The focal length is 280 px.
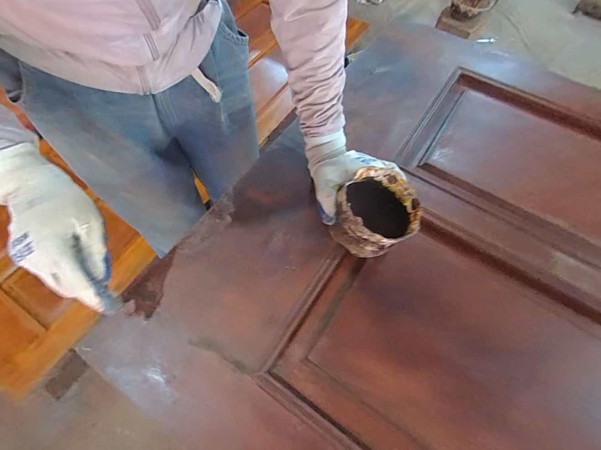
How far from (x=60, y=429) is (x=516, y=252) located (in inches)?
52.54

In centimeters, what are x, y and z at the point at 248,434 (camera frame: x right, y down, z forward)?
(-5.2, 20.7, 27.4)

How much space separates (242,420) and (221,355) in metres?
0.066

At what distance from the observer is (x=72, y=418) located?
907 millimetres

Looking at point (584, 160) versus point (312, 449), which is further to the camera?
point (584, 160)

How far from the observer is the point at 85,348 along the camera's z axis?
31.0 cm

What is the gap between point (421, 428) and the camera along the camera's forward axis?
28.5cm

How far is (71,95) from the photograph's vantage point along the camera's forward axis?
362 millimetres

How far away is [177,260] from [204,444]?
20.0 cm

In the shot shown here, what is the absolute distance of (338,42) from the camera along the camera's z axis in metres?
0.316

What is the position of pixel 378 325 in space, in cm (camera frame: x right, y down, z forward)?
(9.2, 11.9, 32.8)

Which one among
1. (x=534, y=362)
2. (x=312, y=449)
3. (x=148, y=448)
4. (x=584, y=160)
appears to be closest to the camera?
(x=312, y=449)

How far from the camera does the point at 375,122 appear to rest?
1.560 ft

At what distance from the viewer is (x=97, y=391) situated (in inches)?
37.01

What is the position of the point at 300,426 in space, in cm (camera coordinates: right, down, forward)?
(0.0, 20.4, 28.2)

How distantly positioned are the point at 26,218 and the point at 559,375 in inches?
22.55

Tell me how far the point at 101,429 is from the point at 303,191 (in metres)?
1.071

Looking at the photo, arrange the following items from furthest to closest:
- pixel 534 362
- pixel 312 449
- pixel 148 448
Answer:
1. pixel 148 448
2. pixel 534 362
3. pixel 312 449

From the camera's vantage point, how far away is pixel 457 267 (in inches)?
14.84

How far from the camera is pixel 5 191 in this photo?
0.258 m

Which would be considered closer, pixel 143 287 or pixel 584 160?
pixel 143 287

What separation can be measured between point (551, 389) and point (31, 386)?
1.246 meters
